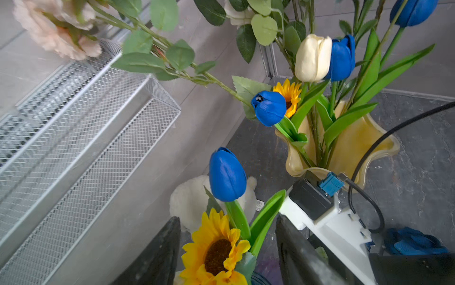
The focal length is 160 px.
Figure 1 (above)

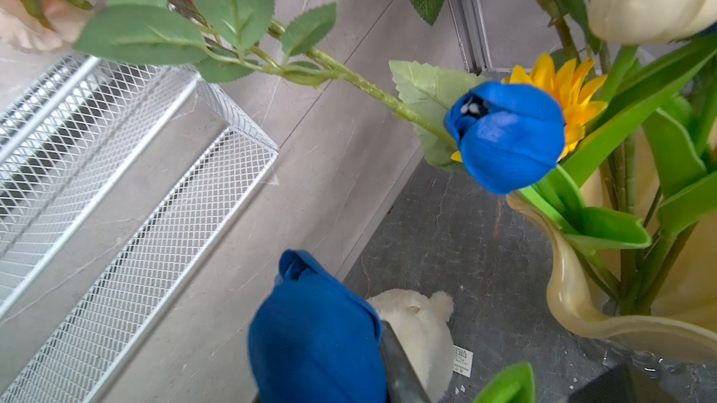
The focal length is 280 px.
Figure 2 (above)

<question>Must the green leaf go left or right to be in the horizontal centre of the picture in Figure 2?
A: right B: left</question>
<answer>A: right</answer>
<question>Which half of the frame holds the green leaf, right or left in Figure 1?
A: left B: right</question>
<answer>B: right</answer>
